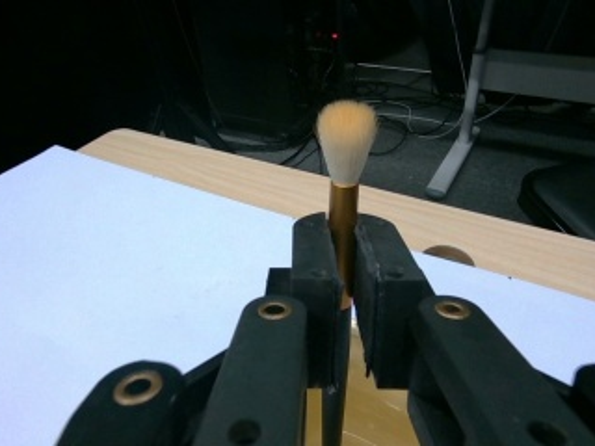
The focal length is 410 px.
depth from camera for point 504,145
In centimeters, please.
Somewhere near 163.7 cm.
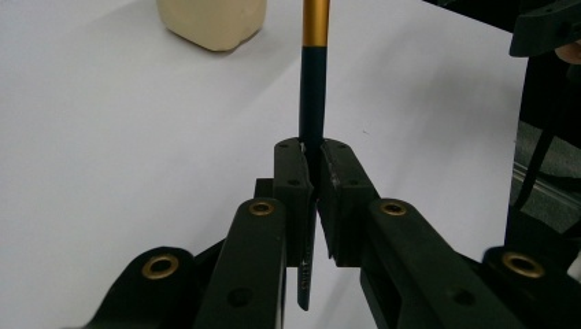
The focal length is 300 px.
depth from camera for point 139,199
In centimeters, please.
Somewhere near 18.4 cm.
